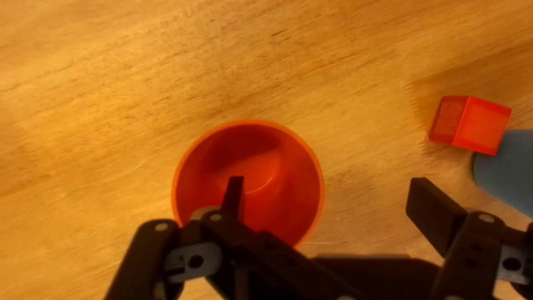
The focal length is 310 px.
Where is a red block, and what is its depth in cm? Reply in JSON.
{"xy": [474, 125], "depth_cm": 22.2}
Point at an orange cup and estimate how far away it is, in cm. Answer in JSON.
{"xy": [287, 196], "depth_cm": 21.1}
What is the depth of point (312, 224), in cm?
15.5
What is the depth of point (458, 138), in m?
0.223
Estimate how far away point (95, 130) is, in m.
0.225
